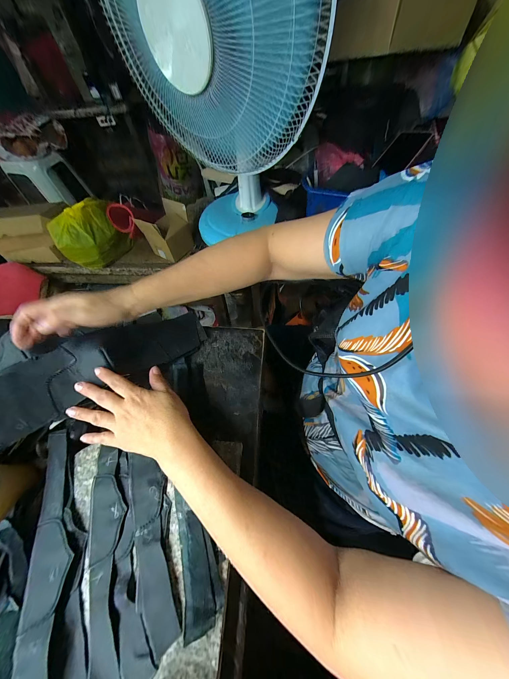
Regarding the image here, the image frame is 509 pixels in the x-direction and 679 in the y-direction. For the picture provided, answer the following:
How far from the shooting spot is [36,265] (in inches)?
39.72

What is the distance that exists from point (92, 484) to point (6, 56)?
275.0 cm

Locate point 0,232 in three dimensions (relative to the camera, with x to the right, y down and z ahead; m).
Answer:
(-0.950, -0.399, 0.843)

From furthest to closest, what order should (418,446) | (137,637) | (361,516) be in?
(361,516), (137,637), (418,446)

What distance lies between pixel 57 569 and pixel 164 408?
0.20 m

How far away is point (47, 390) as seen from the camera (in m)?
0.30

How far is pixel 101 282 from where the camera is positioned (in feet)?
3.45

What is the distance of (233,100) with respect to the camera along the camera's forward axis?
1.192 ft

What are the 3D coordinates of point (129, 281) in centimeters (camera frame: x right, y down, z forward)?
(-57.3, -26.5, 103.5)

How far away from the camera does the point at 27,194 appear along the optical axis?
1.57 meters

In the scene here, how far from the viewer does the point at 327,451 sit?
38.5cm

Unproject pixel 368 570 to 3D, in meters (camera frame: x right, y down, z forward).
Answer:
(0.098, 0.199, 0.194)

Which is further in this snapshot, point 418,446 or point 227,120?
point 227,120

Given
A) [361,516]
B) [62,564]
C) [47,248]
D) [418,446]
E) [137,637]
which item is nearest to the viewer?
[418,446]

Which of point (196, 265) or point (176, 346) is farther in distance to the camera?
point (176, 346)

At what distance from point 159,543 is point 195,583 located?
2.23 inches

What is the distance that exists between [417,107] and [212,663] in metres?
1.10

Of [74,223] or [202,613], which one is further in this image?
[74,223]

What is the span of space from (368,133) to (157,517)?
94.2 cm

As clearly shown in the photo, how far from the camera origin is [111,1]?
370 millimetres

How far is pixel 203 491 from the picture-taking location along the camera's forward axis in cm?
23.2

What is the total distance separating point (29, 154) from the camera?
4.434ft
